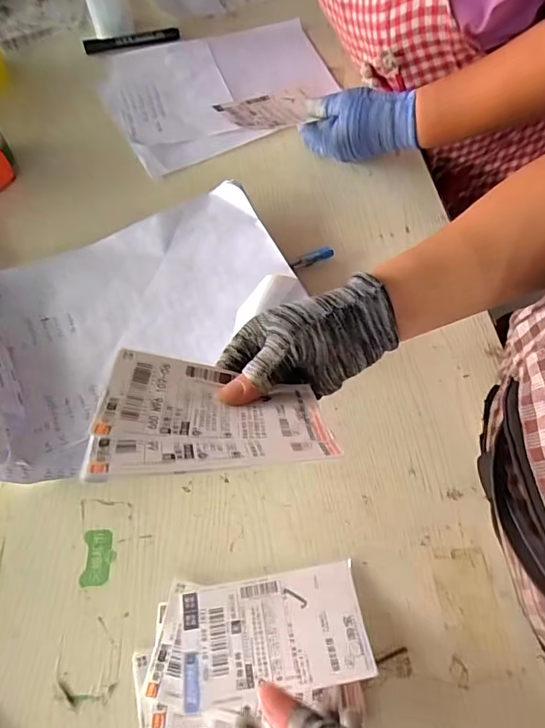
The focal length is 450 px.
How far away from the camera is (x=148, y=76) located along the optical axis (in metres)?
0.586

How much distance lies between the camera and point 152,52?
596 mm

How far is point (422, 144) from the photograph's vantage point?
1.614 ft

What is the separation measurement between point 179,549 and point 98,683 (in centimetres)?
9.8

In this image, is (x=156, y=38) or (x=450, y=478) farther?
(x=156, y=38)

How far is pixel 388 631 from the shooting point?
1.085ft

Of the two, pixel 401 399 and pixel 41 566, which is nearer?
pixel 41 566

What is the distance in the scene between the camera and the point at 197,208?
0.480 meters

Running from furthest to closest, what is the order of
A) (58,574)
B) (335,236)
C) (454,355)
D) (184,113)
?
(184,113) → (335,236) → (454,355) → (58,574)

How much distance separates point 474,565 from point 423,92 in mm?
444

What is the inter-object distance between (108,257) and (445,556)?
0.411 m

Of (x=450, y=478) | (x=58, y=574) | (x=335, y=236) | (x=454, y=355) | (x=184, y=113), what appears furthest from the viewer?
(x=184, y=113)

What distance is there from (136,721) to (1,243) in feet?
1.442

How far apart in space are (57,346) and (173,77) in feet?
1.321

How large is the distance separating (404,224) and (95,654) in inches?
19.47

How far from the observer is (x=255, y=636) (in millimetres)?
318

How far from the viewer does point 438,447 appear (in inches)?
15.71

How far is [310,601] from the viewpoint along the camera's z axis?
1.093 feet

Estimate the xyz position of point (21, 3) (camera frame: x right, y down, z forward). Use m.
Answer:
(-0.348, -0.501, 0.625)

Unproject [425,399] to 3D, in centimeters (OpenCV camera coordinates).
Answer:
(14.3, 3.3, 42.0)

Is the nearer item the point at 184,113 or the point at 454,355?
the point at 454,355

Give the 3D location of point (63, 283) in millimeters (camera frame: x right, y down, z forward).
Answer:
(-203, -78, 439)

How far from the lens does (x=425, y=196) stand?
1.721ft
